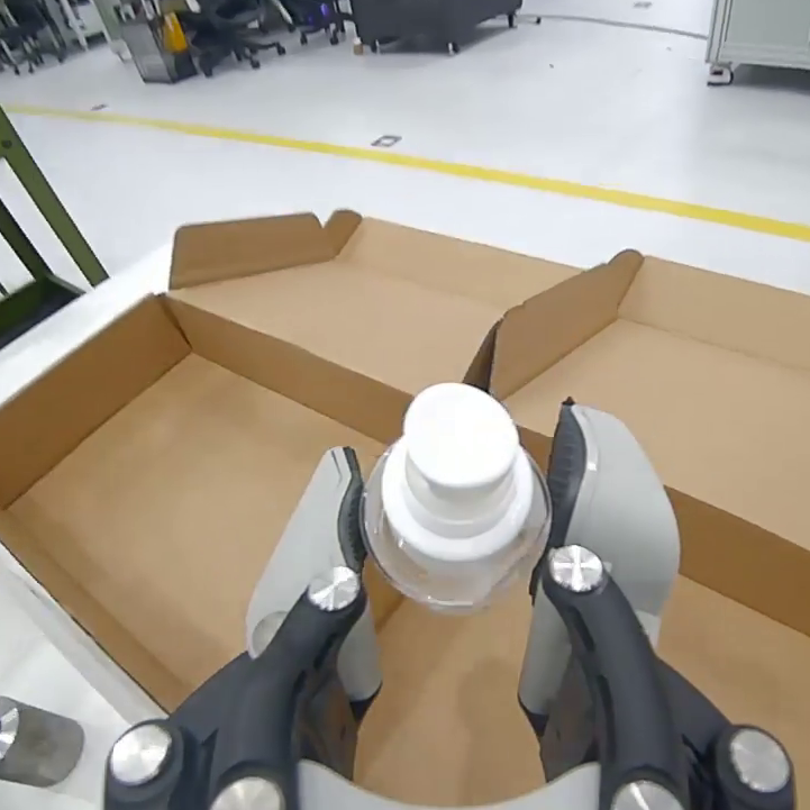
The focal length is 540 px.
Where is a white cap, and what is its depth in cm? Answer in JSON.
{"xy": [458, 479], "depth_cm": 8.7}
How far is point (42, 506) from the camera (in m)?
0.415
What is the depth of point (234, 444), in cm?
42.5
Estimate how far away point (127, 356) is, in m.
0.457
